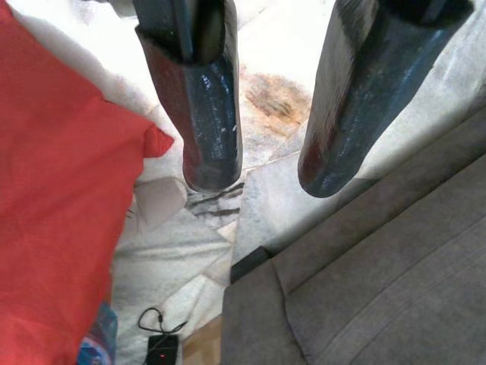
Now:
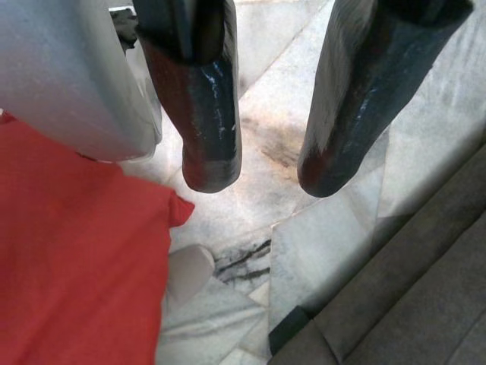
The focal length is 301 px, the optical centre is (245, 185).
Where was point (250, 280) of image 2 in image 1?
[220, 217]
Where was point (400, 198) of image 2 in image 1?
[373, 162]
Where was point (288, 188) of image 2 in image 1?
[267, 136]
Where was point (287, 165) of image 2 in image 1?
[269, 114]
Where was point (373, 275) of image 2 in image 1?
[331, 228]
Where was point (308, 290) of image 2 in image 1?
[273, 234]
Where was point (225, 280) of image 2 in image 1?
[196, 214]
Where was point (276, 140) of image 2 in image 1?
[262, 87]
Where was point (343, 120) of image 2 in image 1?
on the gripper
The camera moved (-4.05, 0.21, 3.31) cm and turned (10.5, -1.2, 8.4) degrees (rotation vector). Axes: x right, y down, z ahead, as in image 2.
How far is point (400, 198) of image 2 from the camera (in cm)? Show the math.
Match in image 1: (373, 162)
Lens distortion: small
Without the rotation = (373, 162) rotated by (-10.5, 1.2, -8.4) degrees = (379, 198)
Disparity in x = 379 - 400 = -21 px
Pixels from centre = 379 - 245 = 134 px
Depth = (focal length * move right - pixels from centre * move ahead) / disparity = (301 * (-4.05) - 134 * 3.31) / (-21) = (-1219.05 - 443.54) / (-21) = -1662.59 / (-21) = 79.2 cm
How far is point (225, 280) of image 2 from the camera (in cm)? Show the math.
Match in image 1: (196, 214)
Lens distortion: small
Without the rotation = (196, 214) rotated by (-10.5, 1.2, -8.4) degrees = (210, 278)
Disparity in x = 210 - 225 = -15 px
Pixels from centre = 210 - 245 = -35 px
Depth = (focal length * move right - pixels from centre * move ahead) / disparity = (301 * (-4.05) - (-35) * 3.31) / (-15) = (-1219.05 - (-115.85)) / (-15) = -1103.2 / (-15) = 73.5 cm
